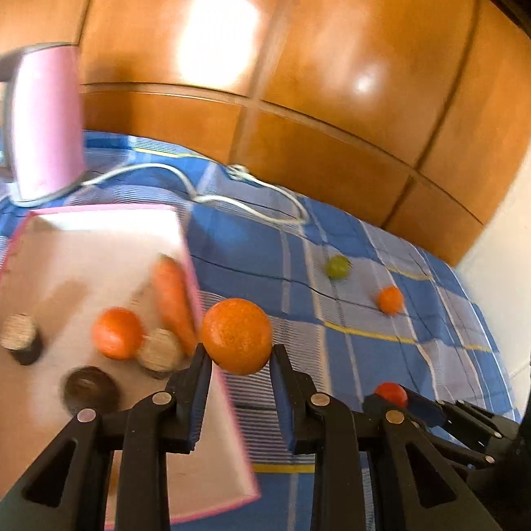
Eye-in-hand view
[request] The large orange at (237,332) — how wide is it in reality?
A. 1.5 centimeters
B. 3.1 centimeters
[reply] B
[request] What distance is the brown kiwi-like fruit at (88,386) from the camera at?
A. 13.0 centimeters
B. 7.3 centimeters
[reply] A
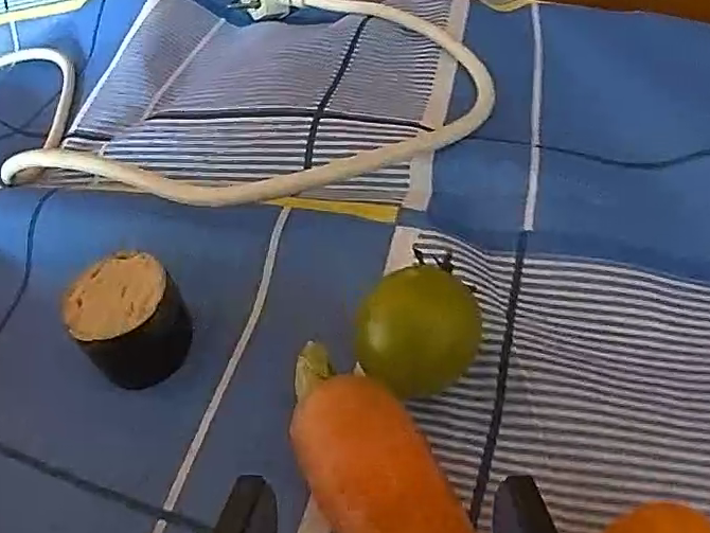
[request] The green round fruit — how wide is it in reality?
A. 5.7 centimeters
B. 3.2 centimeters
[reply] B
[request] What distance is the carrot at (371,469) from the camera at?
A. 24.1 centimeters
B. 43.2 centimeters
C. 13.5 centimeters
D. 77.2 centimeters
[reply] C
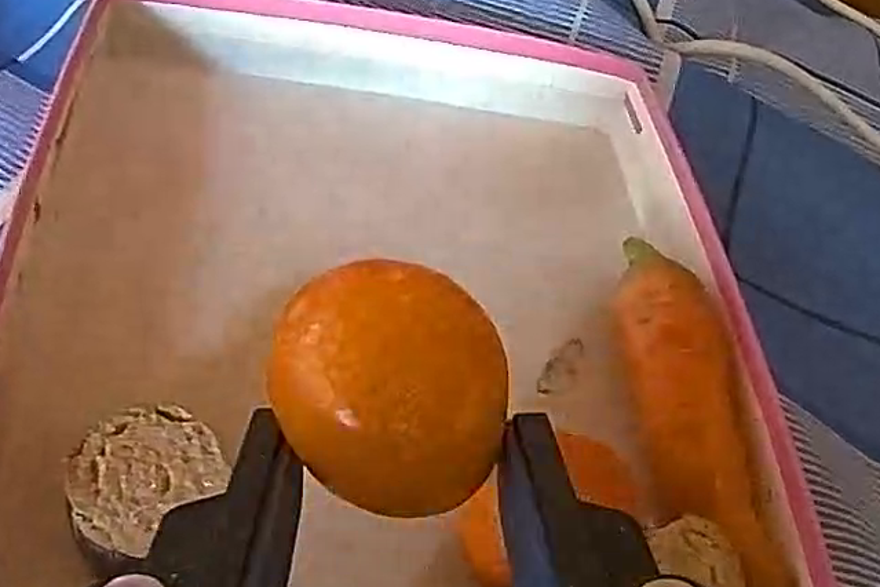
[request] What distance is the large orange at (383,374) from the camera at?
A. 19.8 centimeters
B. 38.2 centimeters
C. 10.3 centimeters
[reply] C
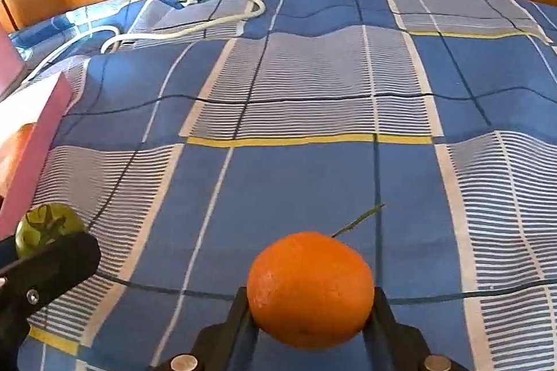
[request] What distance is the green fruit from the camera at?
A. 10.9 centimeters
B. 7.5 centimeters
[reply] A
